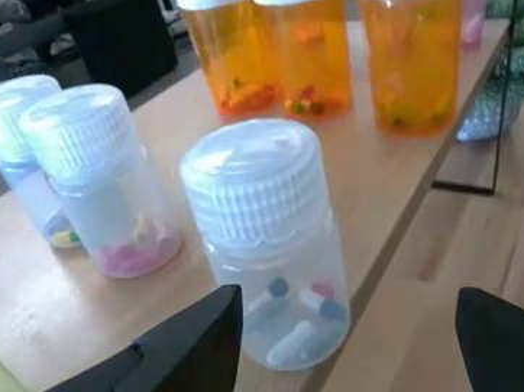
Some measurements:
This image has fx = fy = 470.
**Question:** Assuming the camera doesn't move, which way should the bottle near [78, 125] be pushed sideways so it sits in the horizontal centre of the image?
**Answer:** right

**Question:** Is the bottle more than 20 millimeters in width? (yes/no)
**Answer:** yes

